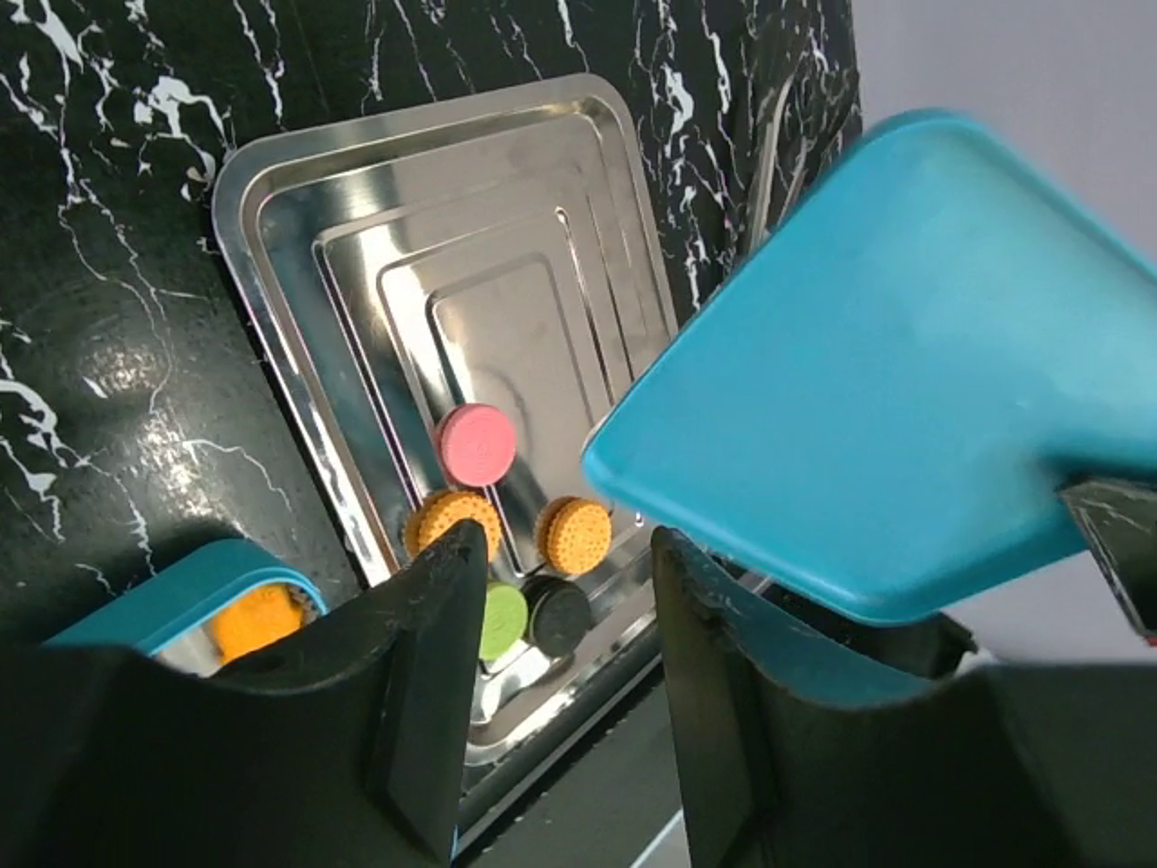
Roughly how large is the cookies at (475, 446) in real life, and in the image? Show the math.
Real size ≈ 4.5 cm
Edges: (475, 404), (475, 487)
Size in pixels = 487 - 404 = 83 px
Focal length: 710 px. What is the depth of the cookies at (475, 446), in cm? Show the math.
Distance = focal length · real size / size in pixels = 710 · 4.5 / 83 = 38.5 cm
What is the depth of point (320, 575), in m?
0.339
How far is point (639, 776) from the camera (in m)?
0.521
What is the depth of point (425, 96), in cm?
34.7
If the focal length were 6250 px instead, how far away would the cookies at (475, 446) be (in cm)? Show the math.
Distance = focal length · real size / size in pixels = 6250 · 4.5 / 83 = 338.9 cm
